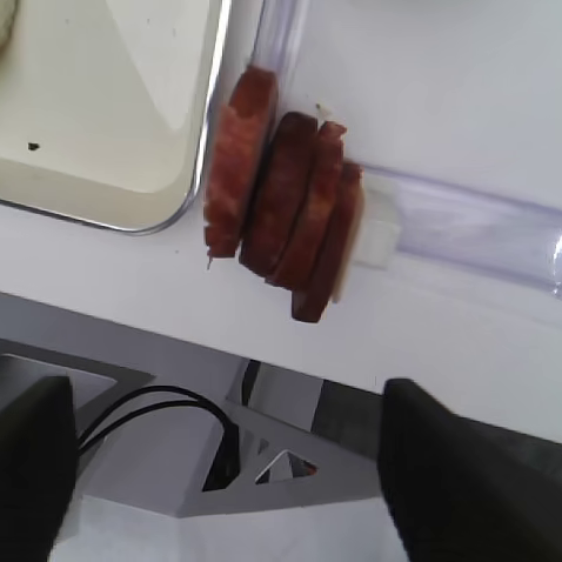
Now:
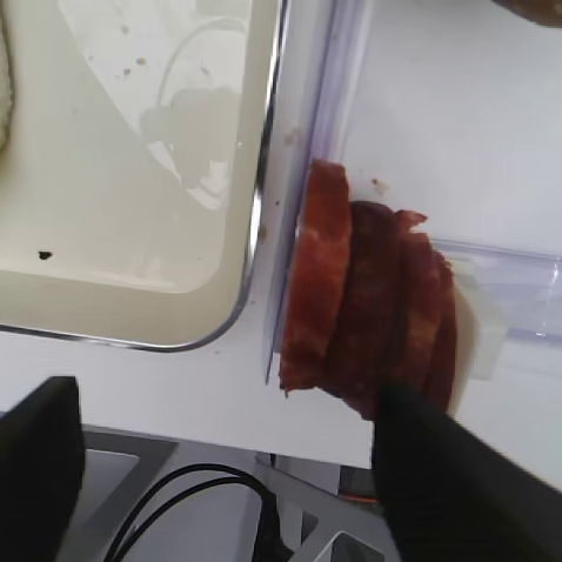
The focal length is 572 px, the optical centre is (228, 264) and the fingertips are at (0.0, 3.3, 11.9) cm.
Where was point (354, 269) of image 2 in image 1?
[272, 157]
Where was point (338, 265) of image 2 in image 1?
[248, 137]
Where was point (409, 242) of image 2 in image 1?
[324, 142]
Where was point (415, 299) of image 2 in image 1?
[315, 180]
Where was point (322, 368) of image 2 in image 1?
[238, 233]
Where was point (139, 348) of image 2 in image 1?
[108, 229]
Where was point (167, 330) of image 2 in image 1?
[131, 219]
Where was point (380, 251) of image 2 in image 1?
[296, 144]
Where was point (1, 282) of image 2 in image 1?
out of view
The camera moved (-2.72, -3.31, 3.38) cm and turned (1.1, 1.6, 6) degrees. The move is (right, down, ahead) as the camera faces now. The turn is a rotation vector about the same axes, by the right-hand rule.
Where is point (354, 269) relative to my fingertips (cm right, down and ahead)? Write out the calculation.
Same point in image 1: (272, 157)
Lens distortion: small
With the camera's turn undone = (272, 157) rotated by (-1.1, -1.6, -6) degrees = (245, 165)
Disparity in x = 245 − 354 = -109 px
Pixels from centre = 245 − 228 = 17 px
Depth = (focal length × move right − pixels from centre × move ahead) ÷ disparity = (572 × (-2.72) − 17 × 3.38) ÷ (-109) = (-1555.84 − 57.46) ÷ (-109) = -1613.3 ÷ (-109) = 14.8 cm
Right of the camera = (x − centre x) × depth ÷ focal length = (354 − 228) × 14.8 ÷ 572 = 3.3 cm
Down from the camera = (y − centre y) × depth ÷ focal length = (269 − 264) × 14.8 ÷ 572 = 0.1 cm
From the fingertips = (right, down, depth) − fingertips = (3.3, 0.1, 14.8) − (0.0, 3.3, 11.9) = (3.3, -3.2, 2.9) cm
If I closed now, would that point be between the fingertips? no
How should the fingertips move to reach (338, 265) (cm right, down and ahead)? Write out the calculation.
Same point in image 1: (248, 137)
Lens distortion: small
With the camera's turn undone = (248, 137) rotated by (-1.1, -1.6, -6) degrees = (219, 148)
Disparity in x = 219 − 338 = -119 px
Pixels from centre = 219 − 228 = -9 px
Depth = (focal length × move right − pixels from centre × move ahead) ÷ disparity = (572 × (-2.72) − (-9) × 3.38) ÷ (-119) = (-1555.84 − (-30.42)) ÷ (-119) = -1525.42 ÷ (-119) = 12.8 cm
Right of the camera = (x − centre x) × depth ÷ focal length = (338 − 228) × 12.8 ÷ 572 = 2.5 cm
Down from the camera = (y − centre y) × depth ÷ focal length = (265 − 264) × 12.8 ÷ 572 = 0.0 cm
From the fingertips = (right, down, depth) − fingertips = (2.5, 0.0, 12.8) − (0.0, 3.3, 11.9) = (2.5, -3.3, 0.9) cm
If I closed now, would that point be between the fingertips? no
